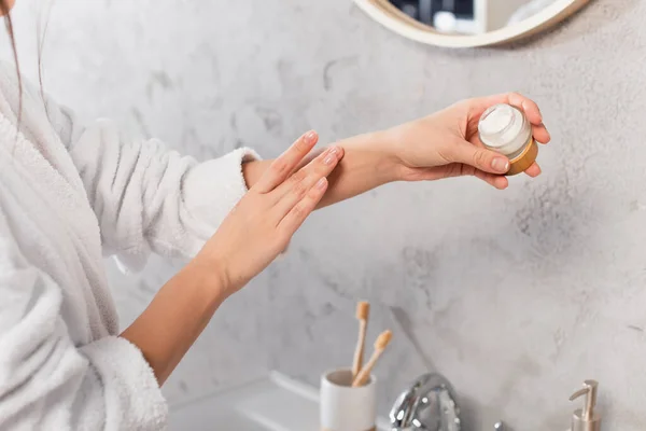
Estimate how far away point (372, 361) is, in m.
0.953
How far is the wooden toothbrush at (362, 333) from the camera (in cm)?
99.2
